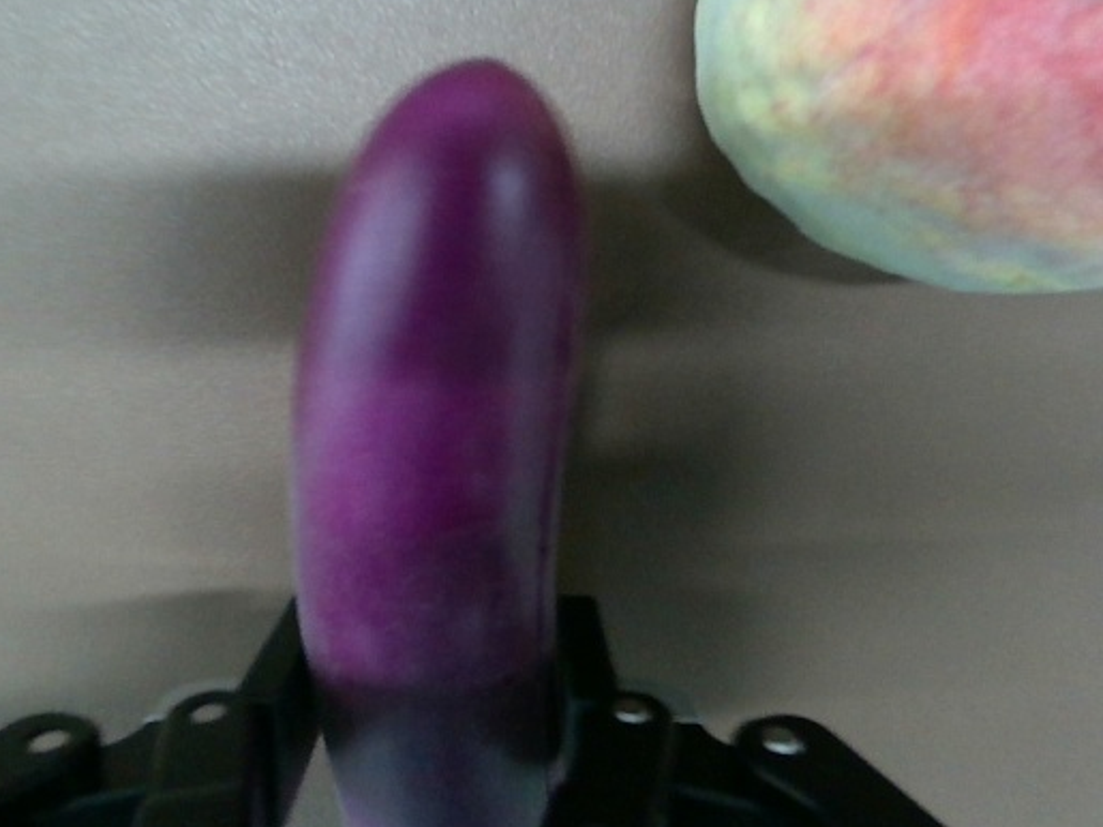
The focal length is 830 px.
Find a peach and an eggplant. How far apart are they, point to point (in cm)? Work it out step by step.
Peach: at (939, 31), depth: about 9.5 cm
Eggplant: at (437, 356), depth: about 10.5 cm
Offset across the image: about 7.0 cm
Depth offset = 10.5 - 9.5 = 1.0 cm
Distance = sqrt(offset across the image^2 + depth offset^2) = sqrt(7.0^2 + 1.0^2) = 7.1 cm
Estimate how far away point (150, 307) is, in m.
0.141
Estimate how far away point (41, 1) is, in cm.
12.7
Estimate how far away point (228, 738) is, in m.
0.109
